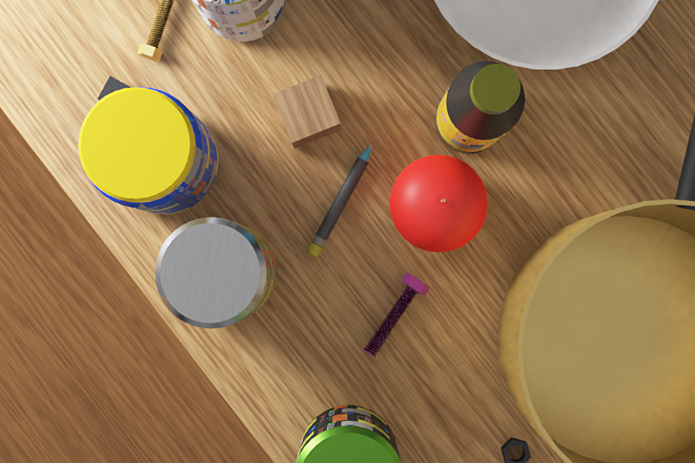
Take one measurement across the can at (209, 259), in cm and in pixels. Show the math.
Real size ≈ 7.3 cm
Edge pixels: (190, 221), (239, 320)
Size in pixels = √((239 - 190)² + (320 - 221)²) = 110 px
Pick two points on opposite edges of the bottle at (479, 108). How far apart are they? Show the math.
Real size ≈ 4.9 cm
Edge pixels: (452, 81), (505, 133)
Size in pixels = √((505 - 452)² + (133 - 81)²) = 74 px
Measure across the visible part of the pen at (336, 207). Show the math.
Real size ≈ 9.6 cm
Edge pixels: (311, 255), (371, 144)
Size in pixels = √((371 - 311)² + (255 - 144)²) = 126 px
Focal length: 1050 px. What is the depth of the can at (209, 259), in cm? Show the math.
Depth = focal length · real size / size in pixels = 1050 · 7.3 / 110 = 69.7 cm
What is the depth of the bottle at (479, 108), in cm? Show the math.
Depth = focal length · real size / size in pixels = 1050 · 4.9 / 74 = 69.5 cm
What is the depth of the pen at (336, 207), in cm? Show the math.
Depth = focal length · real size / size in pixels = 1050 · 9.6 / 126 = 80.0 cm
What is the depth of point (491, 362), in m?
0.798
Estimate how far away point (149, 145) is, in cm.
68.7
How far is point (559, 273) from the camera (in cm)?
79.6
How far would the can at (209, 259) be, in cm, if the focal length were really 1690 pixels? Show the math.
Depth = focal length · real size / size in pixels = 1690 · 7.3 / 110 = 112.2 cm
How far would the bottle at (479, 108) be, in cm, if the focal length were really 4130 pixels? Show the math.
Depth = focal length · real size / size in pixels = 4130 · 4.9 / 74 = 273.5 cm
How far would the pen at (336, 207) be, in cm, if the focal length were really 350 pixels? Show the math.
Depth = focal length · real size / size in pixels = 350 · 9.6 / 126 = 26.7 cm
